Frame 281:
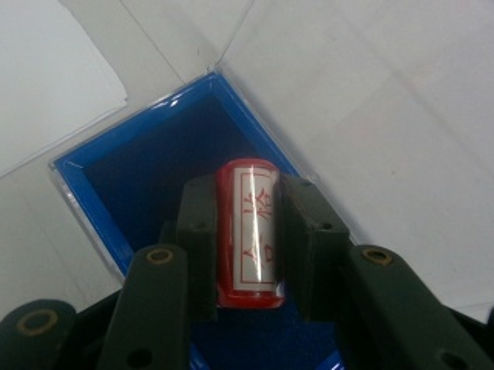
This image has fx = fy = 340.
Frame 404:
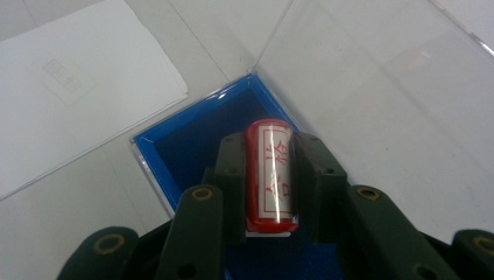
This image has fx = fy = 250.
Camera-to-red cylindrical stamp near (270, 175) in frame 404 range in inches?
That's 3.3 inches.
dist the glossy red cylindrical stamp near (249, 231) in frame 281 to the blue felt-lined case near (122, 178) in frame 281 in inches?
Roughly 2.8 inches.
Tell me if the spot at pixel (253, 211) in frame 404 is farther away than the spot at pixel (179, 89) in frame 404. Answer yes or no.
No
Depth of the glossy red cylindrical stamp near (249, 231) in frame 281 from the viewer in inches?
It's 3.4 inches away.
